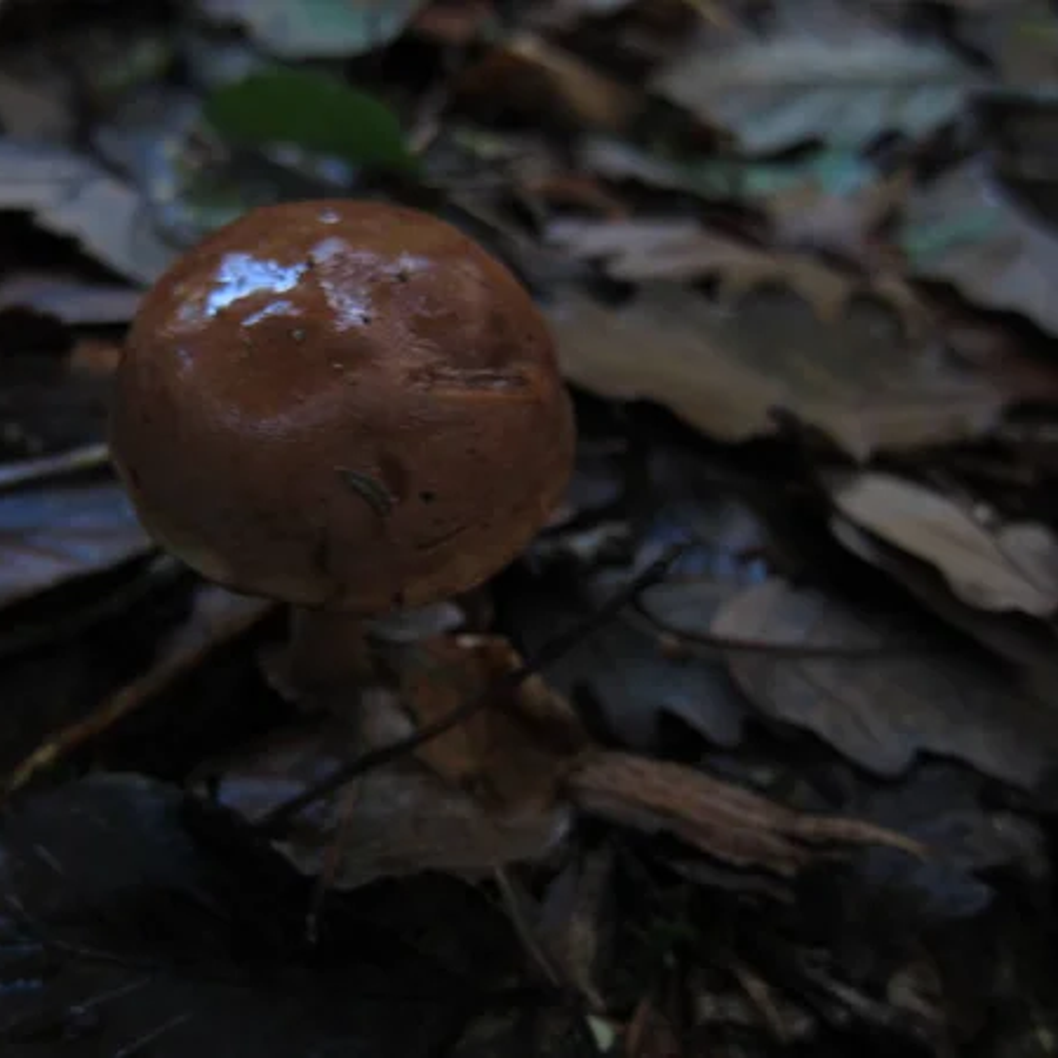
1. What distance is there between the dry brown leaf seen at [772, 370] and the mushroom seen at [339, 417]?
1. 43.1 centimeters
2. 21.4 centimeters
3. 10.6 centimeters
3.
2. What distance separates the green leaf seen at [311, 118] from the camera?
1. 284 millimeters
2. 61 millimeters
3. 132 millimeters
1.
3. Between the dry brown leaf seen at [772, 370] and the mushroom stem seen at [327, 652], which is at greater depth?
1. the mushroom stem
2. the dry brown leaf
2.
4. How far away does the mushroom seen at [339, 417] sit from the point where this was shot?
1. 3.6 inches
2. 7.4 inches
2.
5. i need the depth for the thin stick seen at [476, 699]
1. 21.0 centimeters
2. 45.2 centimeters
1.
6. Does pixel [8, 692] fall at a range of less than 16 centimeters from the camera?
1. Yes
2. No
2.
